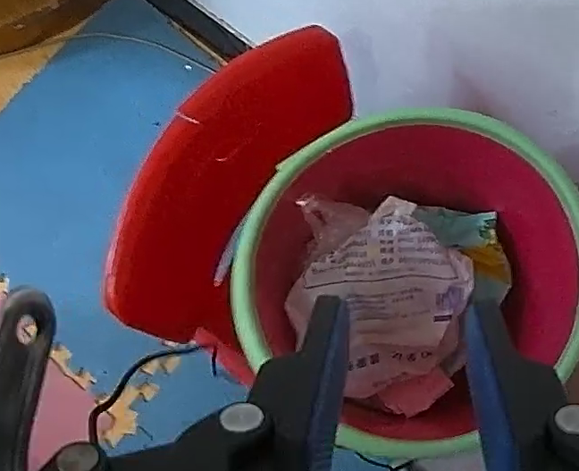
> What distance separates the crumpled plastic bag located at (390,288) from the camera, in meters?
0.44 metres
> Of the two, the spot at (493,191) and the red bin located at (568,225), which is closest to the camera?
the red bin located at (568,225)
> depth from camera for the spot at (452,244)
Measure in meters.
0.47 metres
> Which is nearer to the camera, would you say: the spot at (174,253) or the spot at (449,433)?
the spot at (449,433)
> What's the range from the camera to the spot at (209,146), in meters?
0.41 metres
